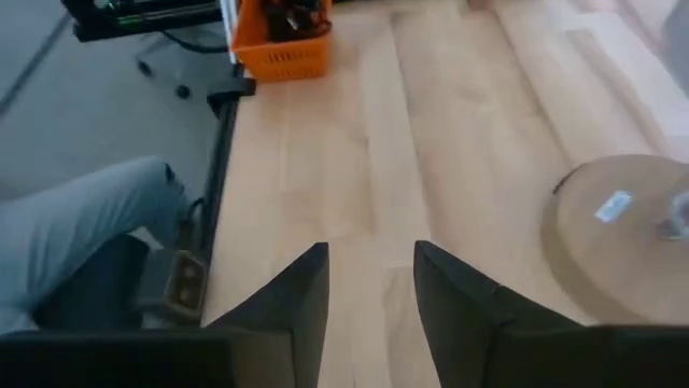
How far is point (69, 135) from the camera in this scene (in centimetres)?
172.9

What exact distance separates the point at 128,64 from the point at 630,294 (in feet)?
7.957

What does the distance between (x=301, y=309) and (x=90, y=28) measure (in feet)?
2.172

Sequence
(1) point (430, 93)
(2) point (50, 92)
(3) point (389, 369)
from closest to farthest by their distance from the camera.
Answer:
(3) point (389, 369), (1) point (430, 93), (2) point (50, 92)

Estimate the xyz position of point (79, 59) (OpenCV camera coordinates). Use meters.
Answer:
(-1.600, -0.832, 2.104)

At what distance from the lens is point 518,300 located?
0.068 meters

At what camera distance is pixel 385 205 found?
321 millimetres

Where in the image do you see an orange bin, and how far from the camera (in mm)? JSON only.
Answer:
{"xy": [282, 39], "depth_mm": 404}

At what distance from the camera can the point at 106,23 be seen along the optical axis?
528mm

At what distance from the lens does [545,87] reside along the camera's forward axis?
373 mm

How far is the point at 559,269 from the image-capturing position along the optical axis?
260 mm

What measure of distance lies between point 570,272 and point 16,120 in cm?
253.5

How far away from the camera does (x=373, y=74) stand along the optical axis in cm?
41.9

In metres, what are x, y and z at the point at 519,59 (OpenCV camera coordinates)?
(0.206, -0.158, 0.401)

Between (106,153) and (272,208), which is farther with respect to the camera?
(106,153)

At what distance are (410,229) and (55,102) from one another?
2338mm

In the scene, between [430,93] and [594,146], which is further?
[430,93]

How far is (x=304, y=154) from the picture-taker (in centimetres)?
36.7
